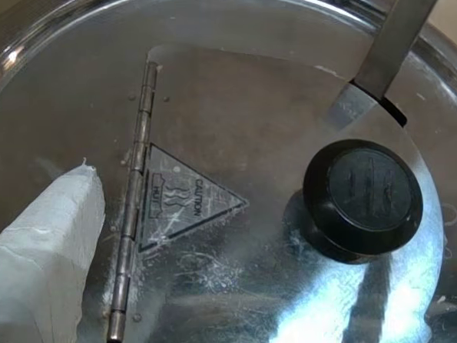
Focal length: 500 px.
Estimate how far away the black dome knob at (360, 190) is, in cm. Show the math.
True size ~ 4.2 cm
Edge pixels: (350, 140), (374, 254)
Size in the image = sqrt((374 - 350)**2 + (254 - 140)**2) = 116 px
Distance = focal length * true size / size in the image = 500 * 4.2 / 116 = 18.1 cm
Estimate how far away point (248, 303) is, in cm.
16.7
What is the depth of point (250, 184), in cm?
18.6
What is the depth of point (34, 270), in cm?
9.0
